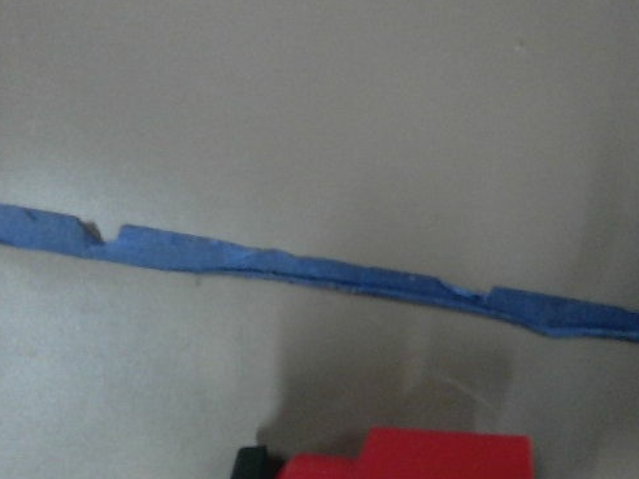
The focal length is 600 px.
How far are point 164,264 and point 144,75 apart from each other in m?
0.044

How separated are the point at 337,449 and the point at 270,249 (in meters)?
0.054

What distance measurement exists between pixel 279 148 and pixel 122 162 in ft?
0.121

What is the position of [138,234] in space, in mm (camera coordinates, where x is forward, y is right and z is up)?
(145, -43, 1)

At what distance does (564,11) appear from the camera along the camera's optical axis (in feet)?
0.440

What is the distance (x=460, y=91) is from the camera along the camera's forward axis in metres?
0.138

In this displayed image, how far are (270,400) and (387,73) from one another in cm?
8.4

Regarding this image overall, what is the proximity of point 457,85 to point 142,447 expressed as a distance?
118 mm

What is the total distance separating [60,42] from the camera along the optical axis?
138 mm

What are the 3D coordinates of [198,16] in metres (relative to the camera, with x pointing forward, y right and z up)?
(0.136, -0.027, 0.050)

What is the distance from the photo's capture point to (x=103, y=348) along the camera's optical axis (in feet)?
0.491

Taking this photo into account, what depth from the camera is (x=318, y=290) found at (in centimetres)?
14.6

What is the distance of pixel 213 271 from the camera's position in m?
0.146

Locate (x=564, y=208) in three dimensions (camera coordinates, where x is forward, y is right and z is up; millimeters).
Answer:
(141, 57, 7)

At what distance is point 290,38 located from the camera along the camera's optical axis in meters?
0.137

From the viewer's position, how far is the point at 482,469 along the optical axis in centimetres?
12.2

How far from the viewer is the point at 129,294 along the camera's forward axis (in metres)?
0.147

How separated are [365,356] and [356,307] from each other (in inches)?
0.51
